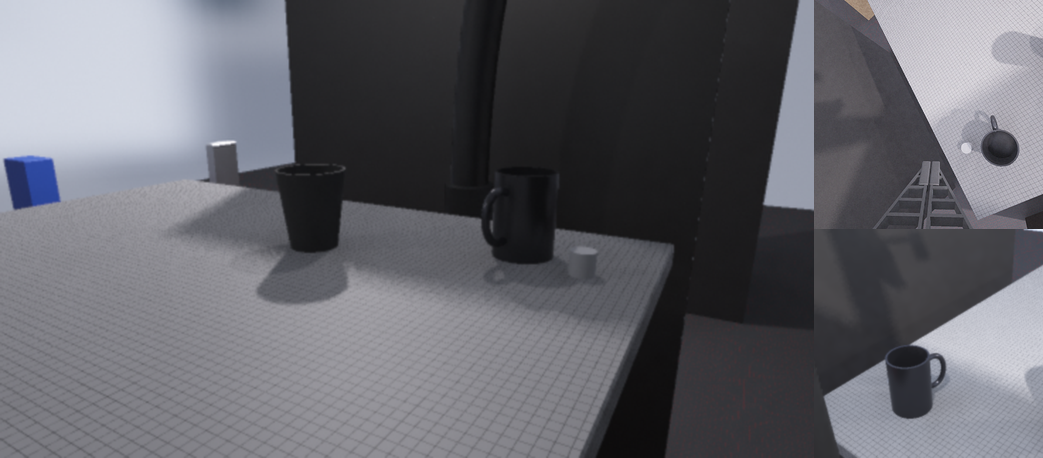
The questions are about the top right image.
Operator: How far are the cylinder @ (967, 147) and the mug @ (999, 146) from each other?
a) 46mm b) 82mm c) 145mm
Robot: b
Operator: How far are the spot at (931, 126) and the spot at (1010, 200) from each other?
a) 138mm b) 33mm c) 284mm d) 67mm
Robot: c
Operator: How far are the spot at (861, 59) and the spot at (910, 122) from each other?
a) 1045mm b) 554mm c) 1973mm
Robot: b
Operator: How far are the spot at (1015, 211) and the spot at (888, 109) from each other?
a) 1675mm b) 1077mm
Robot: b
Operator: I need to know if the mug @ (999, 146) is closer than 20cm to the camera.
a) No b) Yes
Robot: a
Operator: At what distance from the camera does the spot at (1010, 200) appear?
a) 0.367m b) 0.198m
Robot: a
